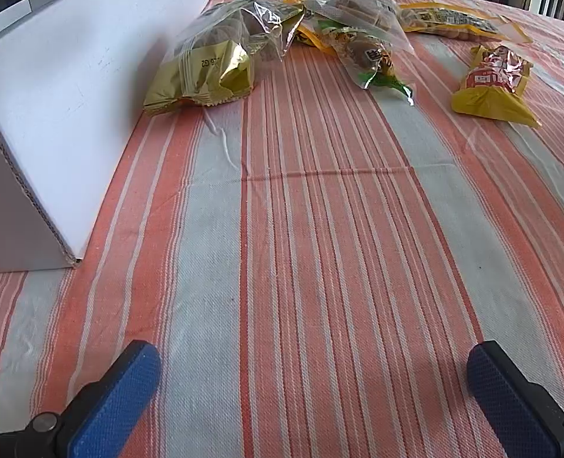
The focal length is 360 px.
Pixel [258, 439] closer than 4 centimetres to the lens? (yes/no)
no
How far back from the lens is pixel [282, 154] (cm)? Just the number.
18
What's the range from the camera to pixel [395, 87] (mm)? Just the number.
212
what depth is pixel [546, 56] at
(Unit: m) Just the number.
0.30
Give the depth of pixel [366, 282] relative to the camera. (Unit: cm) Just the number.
13
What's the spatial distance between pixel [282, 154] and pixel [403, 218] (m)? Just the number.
0.07
